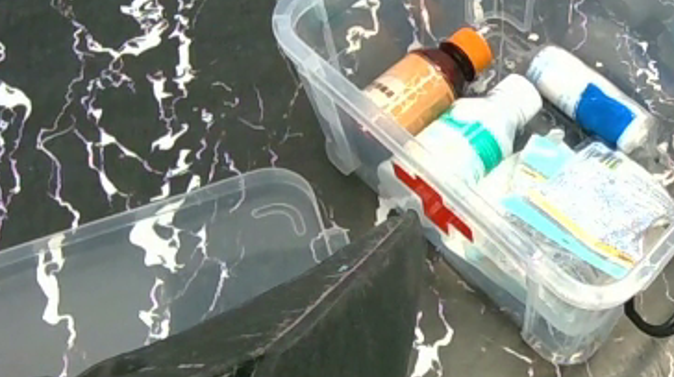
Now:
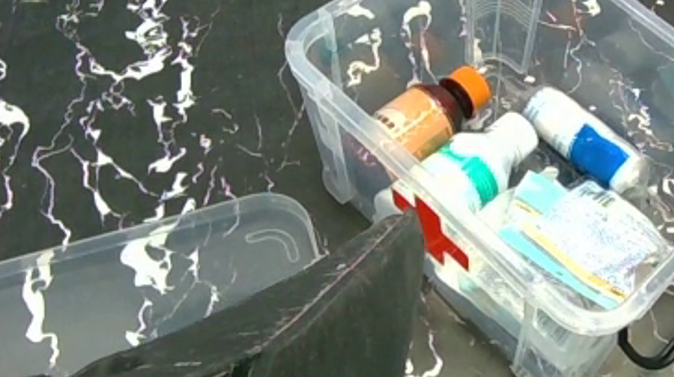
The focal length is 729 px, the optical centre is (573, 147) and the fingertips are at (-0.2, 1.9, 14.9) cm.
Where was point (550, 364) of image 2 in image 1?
[560, 331]
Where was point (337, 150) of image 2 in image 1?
[336, 123]
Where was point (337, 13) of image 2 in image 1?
out of view
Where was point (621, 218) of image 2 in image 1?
[628, 181]
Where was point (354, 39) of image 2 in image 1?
[352, 4]
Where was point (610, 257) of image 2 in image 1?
[617, 222]
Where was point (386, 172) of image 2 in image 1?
[383, 147]
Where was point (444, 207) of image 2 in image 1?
[443, 186]
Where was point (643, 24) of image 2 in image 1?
out of view
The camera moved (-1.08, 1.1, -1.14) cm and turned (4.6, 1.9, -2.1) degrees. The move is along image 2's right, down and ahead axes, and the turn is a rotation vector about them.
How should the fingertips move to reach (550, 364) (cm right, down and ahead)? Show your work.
Match in image 1: (560, 331)
Lens distortion: small
Corrected for the turn = (560, 331) rotated by (-4.6, -1.9, 2.1) degrees = (527, 394)
Shift in y = 394 - 364 = 30 px
Pixels from centre = 394 - 147 = 247 px
Depth = (focal length * move down - pixels from centre * move ahead) / shift = (729 * 1.1 - 247 * (-1.14)) / 30 = (801.9 - (-281.58)) / 30 = 1083.48 / 30 = 36.1 cm
Right of the camera = (x - centre x) * depth / focal length = (550 - 573) * 36.1 / 729 = -1.1 cm
Down from the camera = (y - centre y) * depth / focal length = (364 - 147) * 36.1 / 729 = 10.7 cm
Offset = (right, down, depth) - fingertips = (-1.1, 10.7, 36.1) - (-0.2, 1.9, 14.9) = (-0.9, 8.8, 21.2) cm
Between the fingers? no
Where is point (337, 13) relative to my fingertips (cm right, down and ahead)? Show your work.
Match in image 1: out of view, so can't triangulate
Estimated depth ~ 35.9 cm
Right of the camera = (x - centre x) * depth / focal length = (337 - 573) * 35.9 / 729 = -11.6 cm
Down from the camera = (y - centre y) * depth / focal length = (13 - 147) * 35.9 / 729 = -6.6 cm
Offset = (right, down, depth) - fingertips = (-11.6, -6.6, 35.9) - (-0.2, 1.9, 14.9) = (-11.4, -8.5, 21.0) cm
Between the fingers? no
